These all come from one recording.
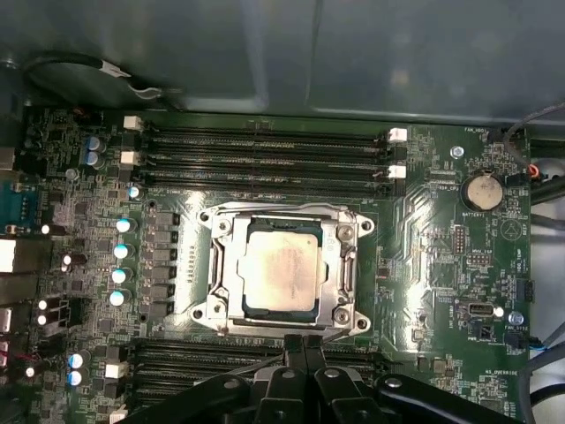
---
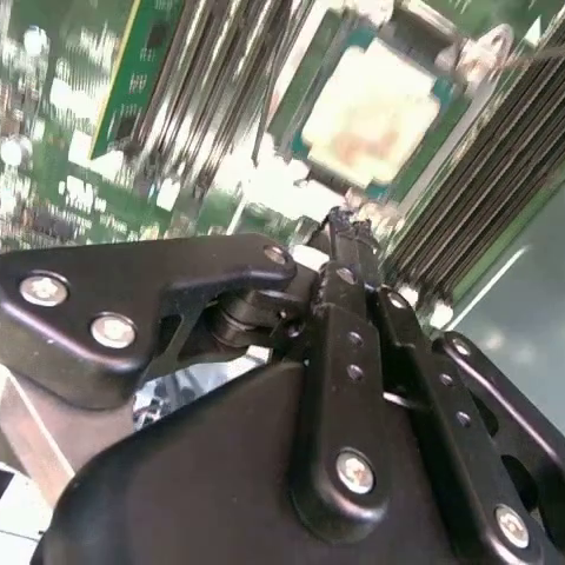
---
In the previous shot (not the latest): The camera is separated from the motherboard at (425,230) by 20.2cm.
